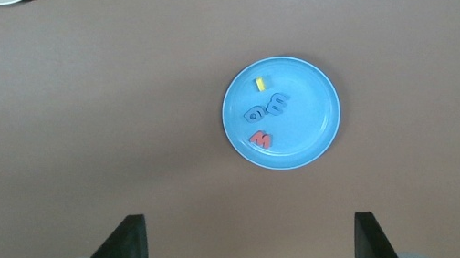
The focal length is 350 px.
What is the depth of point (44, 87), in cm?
61.2
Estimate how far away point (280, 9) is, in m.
0.58
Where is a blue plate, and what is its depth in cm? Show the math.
Location: (282, 104)
Opposite edges: (223, 113), (339, 113)
Span in pixels = 339 − 223 = 116 px
Physical span ≈ 19.7 cm
Distance from the camera = focal length × physical span ÷ span in pixels = 350 × 19.7 ÷ 116 = 59.4 cm
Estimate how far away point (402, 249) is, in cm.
67.1
